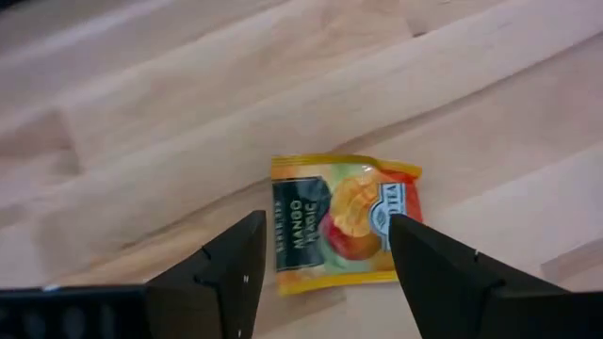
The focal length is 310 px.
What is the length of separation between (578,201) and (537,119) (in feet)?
0.152

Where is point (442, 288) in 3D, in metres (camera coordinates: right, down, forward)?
(0.034, 0.028, 0.074)

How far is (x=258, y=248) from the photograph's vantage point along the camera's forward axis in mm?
91

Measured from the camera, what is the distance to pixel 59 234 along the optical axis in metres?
0.155

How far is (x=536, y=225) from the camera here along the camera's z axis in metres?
0.153

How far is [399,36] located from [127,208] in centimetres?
16.7

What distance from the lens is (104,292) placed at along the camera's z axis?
0.117ft

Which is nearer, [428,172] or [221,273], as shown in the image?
[221,273]

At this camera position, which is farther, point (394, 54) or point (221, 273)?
point (394, 54)

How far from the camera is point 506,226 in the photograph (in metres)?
0.153

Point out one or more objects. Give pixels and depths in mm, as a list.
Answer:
- tea sachet [344, 223]: 147 mm

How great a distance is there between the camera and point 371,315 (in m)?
0.151

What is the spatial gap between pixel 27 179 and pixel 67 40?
7.6 cm

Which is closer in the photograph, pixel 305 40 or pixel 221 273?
pixel 221 273

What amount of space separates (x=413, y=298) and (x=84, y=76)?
0.609 ft

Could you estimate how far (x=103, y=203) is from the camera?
0.510 ft

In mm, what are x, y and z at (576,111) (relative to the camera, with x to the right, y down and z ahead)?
(141, -31, 156)

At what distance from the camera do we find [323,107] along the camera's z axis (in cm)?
15.7
